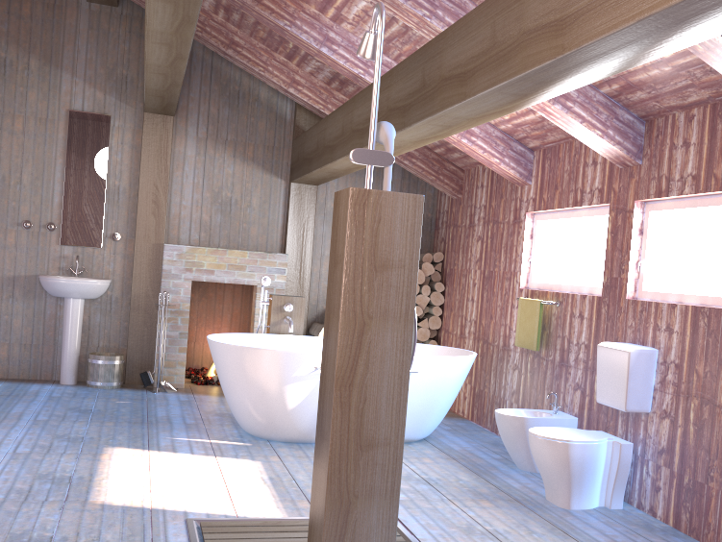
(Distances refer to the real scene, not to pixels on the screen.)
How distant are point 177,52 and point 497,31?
8.60 ft

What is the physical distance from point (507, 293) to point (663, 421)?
7.71 feet

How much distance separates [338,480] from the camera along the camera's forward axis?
2812 mm

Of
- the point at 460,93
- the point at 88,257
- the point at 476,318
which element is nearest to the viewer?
the point at 460,93

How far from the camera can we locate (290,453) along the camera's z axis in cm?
547

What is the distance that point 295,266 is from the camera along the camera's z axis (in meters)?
8.20

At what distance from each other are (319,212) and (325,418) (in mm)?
5546

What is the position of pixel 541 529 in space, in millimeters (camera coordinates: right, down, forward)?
(892, 1280, 4129)

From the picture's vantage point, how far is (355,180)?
27.6ft

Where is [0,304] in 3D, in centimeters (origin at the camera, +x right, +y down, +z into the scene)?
(-315, 30, 766)

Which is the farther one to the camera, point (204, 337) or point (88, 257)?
point (204, 337)

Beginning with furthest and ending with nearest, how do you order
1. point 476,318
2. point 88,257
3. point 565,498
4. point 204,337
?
point 204,337 > point 88,257 > point 476,318 > point 565,498

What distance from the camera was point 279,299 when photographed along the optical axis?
675 centimetres

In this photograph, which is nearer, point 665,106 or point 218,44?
point 665,106

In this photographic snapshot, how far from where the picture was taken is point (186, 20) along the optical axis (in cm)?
466

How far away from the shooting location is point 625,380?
4576 millimetres

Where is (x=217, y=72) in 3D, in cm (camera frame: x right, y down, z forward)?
(-132, -184, 808)

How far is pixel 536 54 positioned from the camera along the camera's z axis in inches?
120

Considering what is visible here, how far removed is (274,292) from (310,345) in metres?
1.44

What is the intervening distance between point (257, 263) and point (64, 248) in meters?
1.69

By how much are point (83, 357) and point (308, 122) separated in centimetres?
300

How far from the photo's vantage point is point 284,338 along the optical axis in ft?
21.9

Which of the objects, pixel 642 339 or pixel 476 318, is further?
pixel 476 318
